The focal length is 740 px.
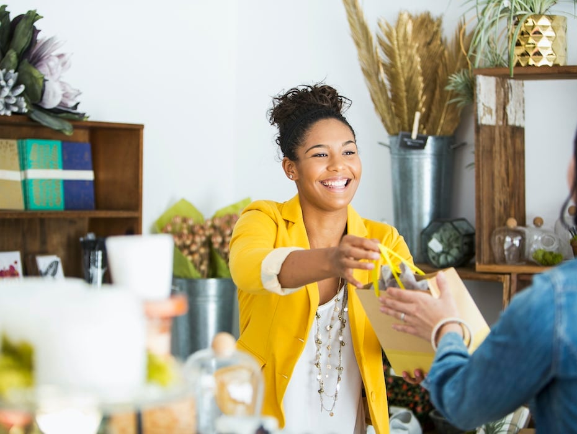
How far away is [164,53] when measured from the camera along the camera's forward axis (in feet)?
12.8

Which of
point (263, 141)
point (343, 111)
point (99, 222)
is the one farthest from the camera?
point (263, 141)

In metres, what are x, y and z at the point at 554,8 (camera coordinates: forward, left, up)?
(3.08, -1.11, 0.87)

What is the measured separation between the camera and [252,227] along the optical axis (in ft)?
6.64

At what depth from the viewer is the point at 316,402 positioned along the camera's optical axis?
6.75ft

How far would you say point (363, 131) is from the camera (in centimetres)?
371

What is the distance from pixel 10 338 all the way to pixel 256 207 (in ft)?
4.03

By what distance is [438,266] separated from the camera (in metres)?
3.14

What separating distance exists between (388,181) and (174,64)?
4.25 feet

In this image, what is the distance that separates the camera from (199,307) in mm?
3607

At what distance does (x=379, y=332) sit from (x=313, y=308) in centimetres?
35

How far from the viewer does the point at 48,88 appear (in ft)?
9.58

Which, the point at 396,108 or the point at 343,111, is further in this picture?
the point at 396,108

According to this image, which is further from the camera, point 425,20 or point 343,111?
point 425,20

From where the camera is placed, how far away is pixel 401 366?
67.8 inches

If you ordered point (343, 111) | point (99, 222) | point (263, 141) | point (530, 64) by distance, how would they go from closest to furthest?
point (343, 111)
point (530, 64)
point (99, 222)
point (263, 141)

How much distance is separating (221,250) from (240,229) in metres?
1.68

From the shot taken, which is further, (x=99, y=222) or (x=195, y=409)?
(x=99, y=222)

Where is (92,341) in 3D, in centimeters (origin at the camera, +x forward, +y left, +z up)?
(92, 24, -15)

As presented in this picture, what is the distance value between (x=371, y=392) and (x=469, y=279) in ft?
4.45

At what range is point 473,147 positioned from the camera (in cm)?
338

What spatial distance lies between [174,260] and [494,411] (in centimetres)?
261

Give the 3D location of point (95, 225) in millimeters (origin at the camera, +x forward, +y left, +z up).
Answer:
(3475, 907, -42)
